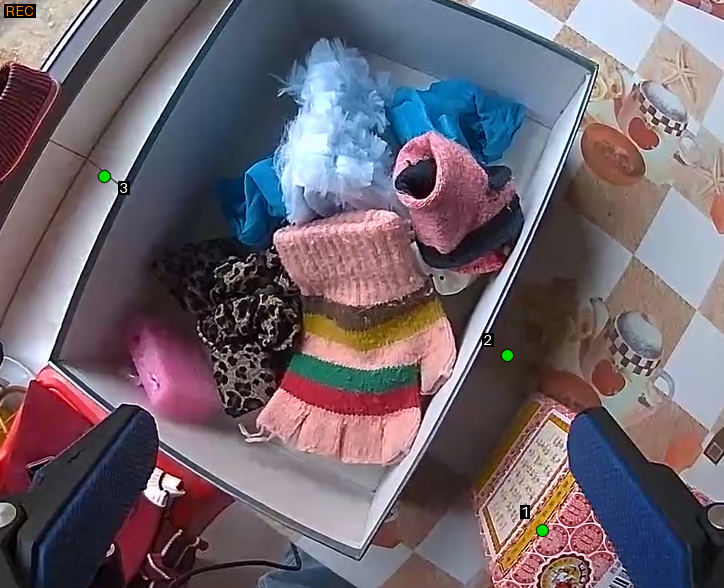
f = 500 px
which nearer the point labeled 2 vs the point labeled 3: point labeled 2
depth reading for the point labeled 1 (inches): 6
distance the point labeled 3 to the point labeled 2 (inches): 38
